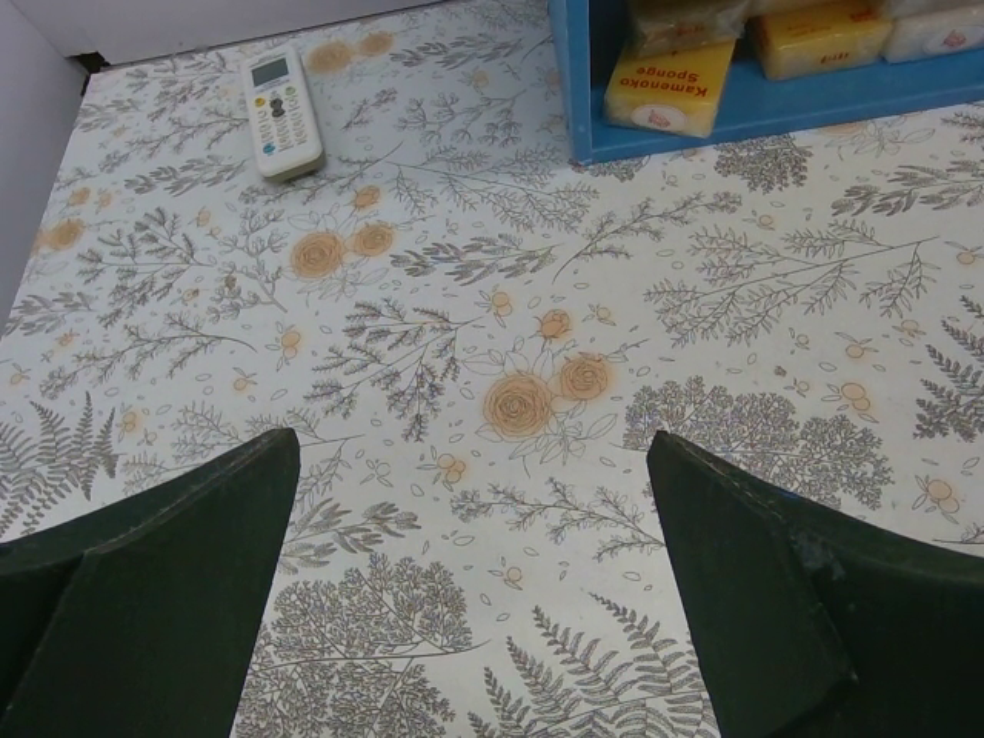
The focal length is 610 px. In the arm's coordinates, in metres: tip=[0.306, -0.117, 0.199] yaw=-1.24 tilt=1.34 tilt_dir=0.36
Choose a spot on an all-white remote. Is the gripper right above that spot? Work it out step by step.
All-white remote: pixel (288, 149)
Spot straight below the gripper: (525, 565)
Gap right in the image: about -0.160 m
Gap up in the image: about 0.286 m
Image right, in the arm's axes = (cos(yaw), sin(yaw)) = (cos(-1.24), sin(-1.24)) = (0.325, -0.946)
Image up, in the arm's axes = (-sin(yaw), cos(yaw)) = (0.946, 0.325)
Move = gap right * image right + gap up * image up = -0.160 * (0.325, -0.946) + 0.286 * (0.946, 0.325) = (0.219, 0.244) m
Target = tip + move = (0.306, -0.117) + (0.219, 0.244) = (0.525, 0.127) m
Distance to move = sqrt(0.219^2 + 0.244^2) = 0.328 m
Lined up (within 0.02 m)? 0.328 >= 0.02, so no
